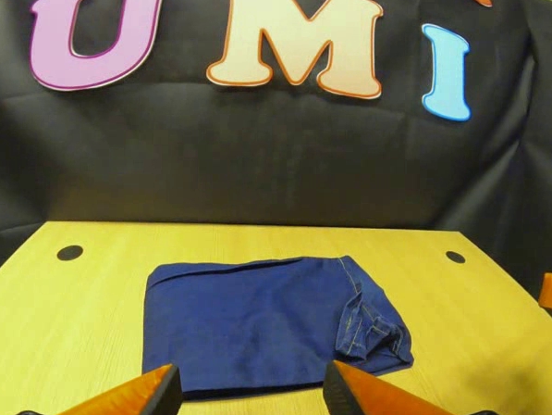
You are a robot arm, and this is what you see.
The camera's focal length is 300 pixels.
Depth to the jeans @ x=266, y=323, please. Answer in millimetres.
I'd say 352 mm.
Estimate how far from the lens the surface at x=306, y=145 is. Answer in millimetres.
The camera is 594 mm from the surface at x=306, y=145.
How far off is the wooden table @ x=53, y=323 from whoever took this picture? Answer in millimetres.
Depth: 308 mm.
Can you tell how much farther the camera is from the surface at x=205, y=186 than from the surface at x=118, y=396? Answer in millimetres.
The surface at x=205, y=186 sits 516 mm further back.
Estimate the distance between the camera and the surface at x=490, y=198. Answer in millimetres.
Somewhere near 634 mm.
